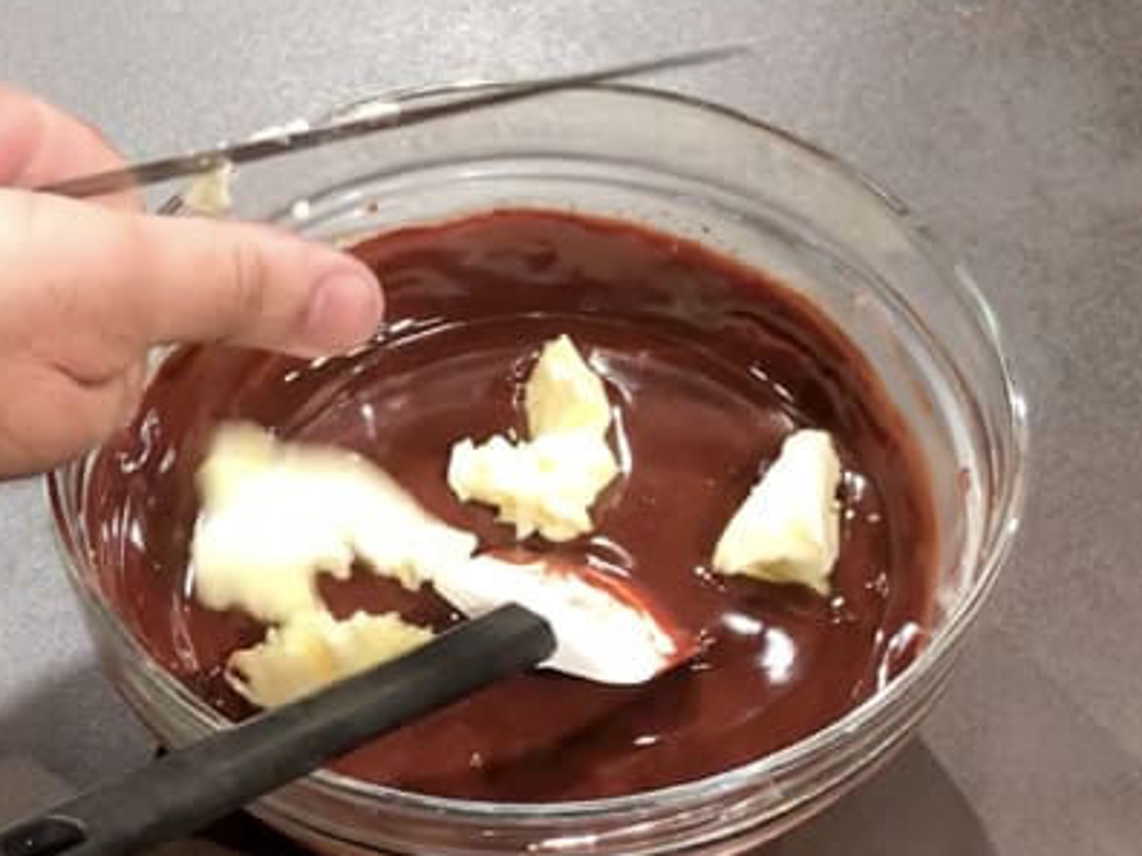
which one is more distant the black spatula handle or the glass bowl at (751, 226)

the glass bowl

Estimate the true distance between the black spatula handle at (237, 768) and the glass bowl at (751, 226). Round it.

27 centimetres

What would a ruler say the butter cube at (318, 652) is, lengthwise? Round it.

5 centimetres

